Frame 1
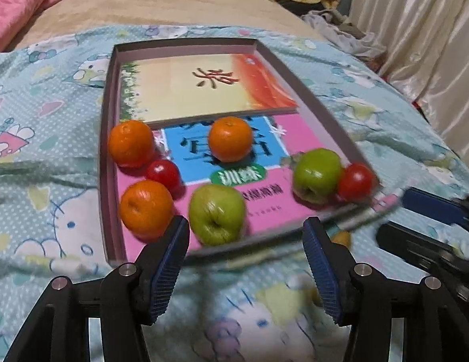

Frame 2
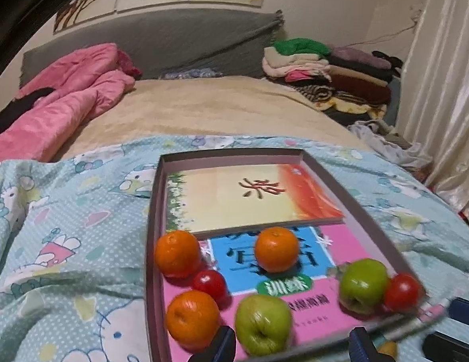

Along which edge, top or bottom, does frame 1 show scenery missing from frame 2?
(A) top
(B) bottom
(B)
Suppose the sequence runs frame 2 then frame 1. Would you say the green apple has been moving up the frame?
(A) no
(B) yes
(B)
